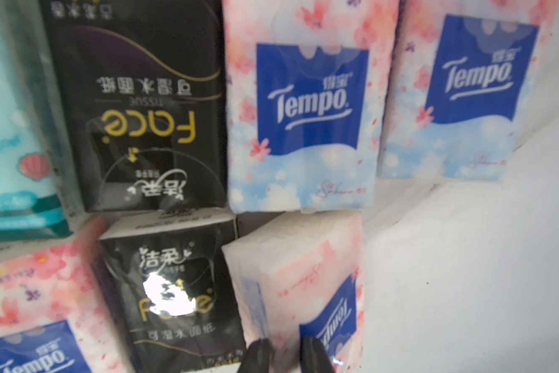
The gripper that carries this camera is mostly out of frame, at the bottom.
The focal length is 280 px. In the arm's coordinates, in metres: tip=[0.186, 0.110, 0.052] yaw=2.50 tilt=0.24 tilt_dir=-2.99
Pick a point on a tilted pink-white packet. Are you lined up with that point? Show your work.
Tilted pink-white packet: pixel (300, 273)
Spot straight below the gripper: (288, 356)
Offset right in the image: about 0.003 m
Offset up in the image: about 0.028 m
Image right, in the arm's axes = (cos(yaw), sin(yaw)) = (cos(2.50), sin(2.50)) = (-0.801, 0.598)
Image up, in the arm's axes = (-sin(yaw), cos(yaw)) = (-0.598, -0.801)
Move = offset right * image right + offset up * image up = 0.003 * (-0.801, 0.598) + 0.028 * (-0.598, -0.801) = (-0.019, -0.021) m
Target = tip + move = (0.186, 0.110) + (-0.019, -0.021) = (0.167, 0.089) m
Distance to move = sqrt((-0.019)^2 + (-0.021)^2) = 0.028 m
Lined up (within 0.02 m)? 0.028 >= 0.02, so no
